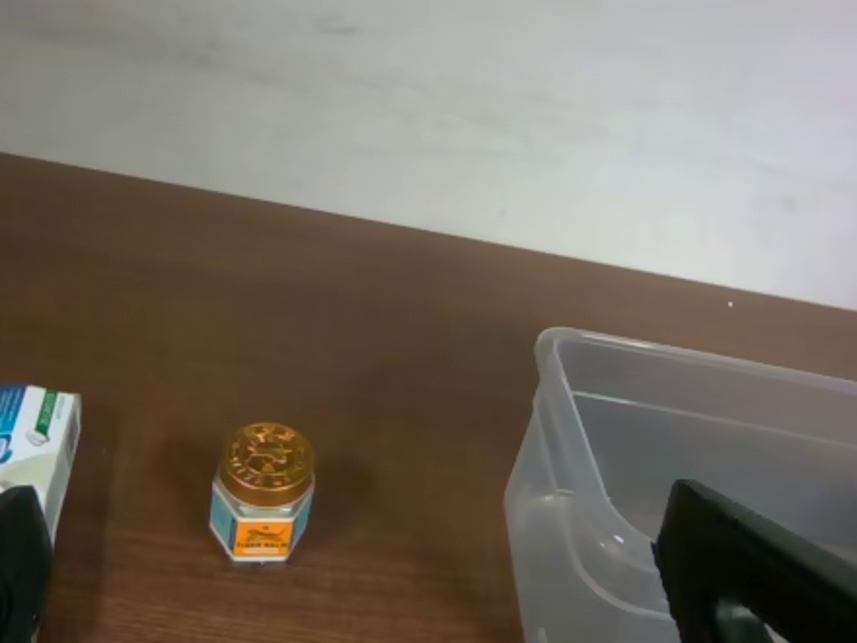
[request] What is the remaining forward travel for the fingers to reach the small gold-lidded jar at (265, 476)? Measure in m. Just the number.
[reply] 0.126
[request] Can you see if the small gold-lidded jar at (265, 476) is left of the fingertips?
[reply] yes
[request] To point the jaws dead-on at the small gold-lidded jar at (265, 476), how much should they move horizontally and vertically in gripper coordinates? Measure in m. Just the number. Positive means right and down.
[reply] [-0.038, 0.106]
